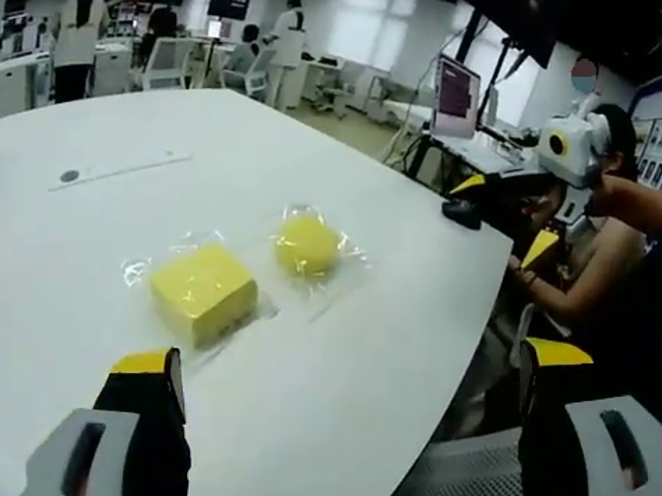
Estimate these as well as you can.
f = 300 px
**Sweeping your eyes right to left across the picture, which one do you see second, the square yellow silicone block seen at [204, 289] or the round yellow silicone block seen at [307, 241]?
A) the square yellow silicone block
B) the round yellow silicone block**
A

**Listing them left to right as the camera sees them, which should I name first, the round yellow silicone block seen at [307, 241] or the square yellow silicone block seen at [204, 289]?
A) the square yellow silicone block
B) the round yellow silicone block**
A

